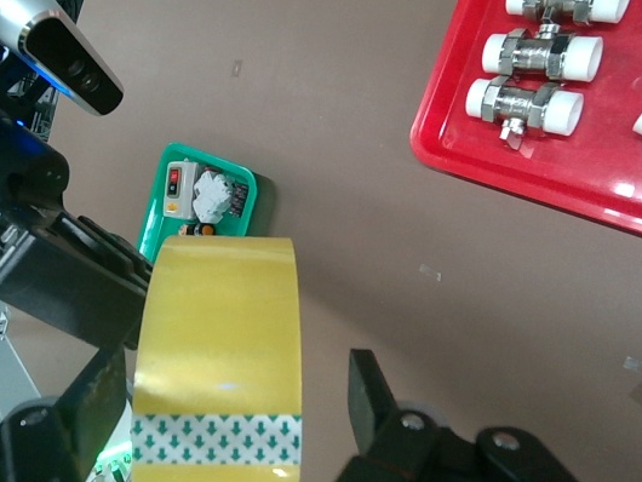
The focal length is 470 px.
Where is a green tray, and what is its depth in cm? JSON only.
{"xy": [160, 227], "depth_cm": 90.6}
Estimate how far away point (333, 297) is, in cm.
64.2
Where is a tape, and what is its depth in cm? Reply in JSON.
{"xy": [218, 354], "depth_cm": 16.4}
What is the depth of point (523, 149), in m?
0.500
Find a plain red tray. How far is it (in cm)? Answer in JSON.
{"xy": [596, 174], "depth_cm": 45.4}
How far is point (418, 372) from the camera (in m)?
0.551
